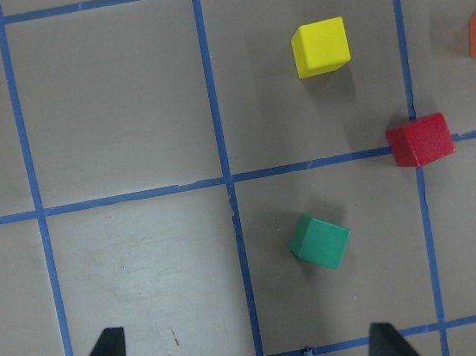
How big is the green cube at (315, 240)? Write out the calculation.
Actual size: about 5.9 cm
Edge pixels: (295, 234), (344, 250)
Apparent size = sqrt((344 - 295)^2 + (250 - 234)^2) = 52 px
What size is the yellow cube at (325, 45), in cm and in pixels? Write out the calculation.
Actual size: about 6.0 cm
Edge pixels: (294, 53), (346, 41)
Apparent size = sqrt((346 - 294)^2 + (53 - 41)^2) = 53 px
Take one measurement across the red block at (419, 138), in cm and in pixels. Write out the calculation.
Actual size: about 5.2 cm
Edge pixels: (412, 121), (429, 163)
Apparent size = sqrt((429 - 412)^2 + (163 - 121)^2) = 45 px
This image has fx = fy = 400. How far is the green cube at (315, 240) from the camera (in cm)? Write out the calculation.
Distance from the camera = focal length * actual size / apparent size = 400 * 5.9 / 52 = 45.4 cm
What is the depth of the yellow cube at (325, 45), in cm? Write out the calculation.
Distance from the camera = focal length * actual size / apparent size = 400 * 6.0 / 53 = 45.3 cm
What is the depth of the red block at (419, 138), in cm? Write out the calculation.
Distance from the camera = focal length * actual size / apparent size = 400 * 5.2 / 45 = 46.2 cm
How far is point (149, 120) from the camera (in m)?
0.491
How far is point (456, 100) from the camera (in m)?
0.501
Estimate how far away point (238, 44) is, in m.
0.482
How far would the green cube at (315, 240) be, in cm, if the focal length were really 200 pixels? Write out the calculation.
Distance from the camera = focal length * actual size / apparent size = 200 * 5.9 / 52 = 22.7 cm
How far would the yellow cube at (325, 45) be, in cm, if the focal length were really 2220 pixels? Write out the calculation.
Distance from the camera = focal length * actual size / apparent size = 2220 * 6.0 / 53 = 251.3 cm
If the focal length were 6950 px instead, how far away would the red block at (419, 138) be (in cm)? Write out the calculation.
Distance from the camera = focal length * actual size / apparent size = 6950 * 5.2 / 45 = 803.1 cm
